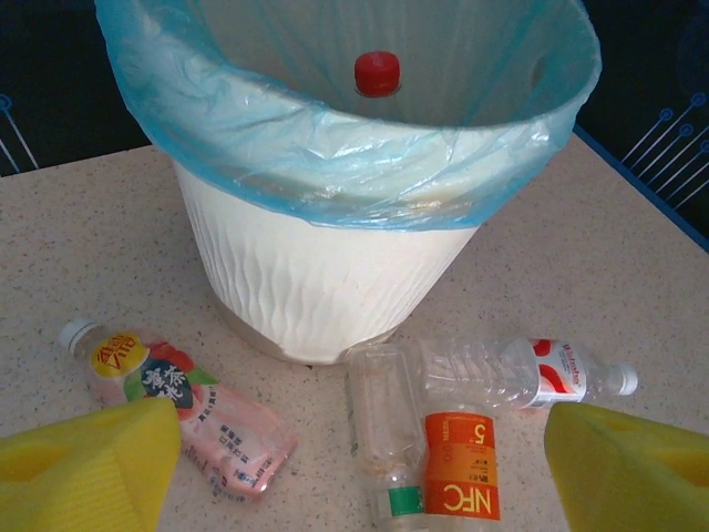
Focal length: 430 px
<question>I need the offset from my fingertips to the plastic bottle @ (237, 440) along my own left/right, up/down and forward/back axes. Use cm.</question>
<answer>8.9 cm to the left, 18.2 cm down and 15.1 cm forward</answer>
